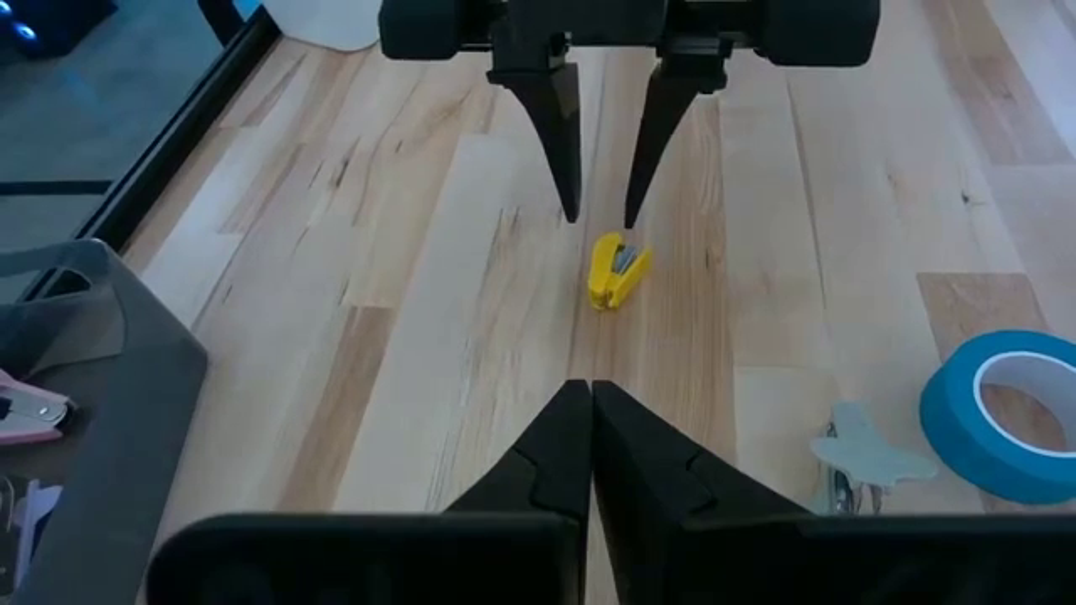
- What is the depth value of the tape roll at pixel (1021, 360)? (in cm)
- Roughly 21.1 cm from the viewpoint.
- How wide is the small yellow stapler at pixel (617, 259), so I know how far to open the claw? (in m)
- Maybe 0.024 m.
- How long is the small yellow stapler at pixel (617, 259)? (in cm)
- About 3.7 cm, I think.
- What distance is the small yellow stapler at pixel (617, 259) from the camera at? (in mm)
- Around 283 mm.
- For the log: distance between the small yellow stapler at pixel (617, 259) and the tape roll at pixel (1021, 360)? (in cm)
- About 17.1 cm apart.
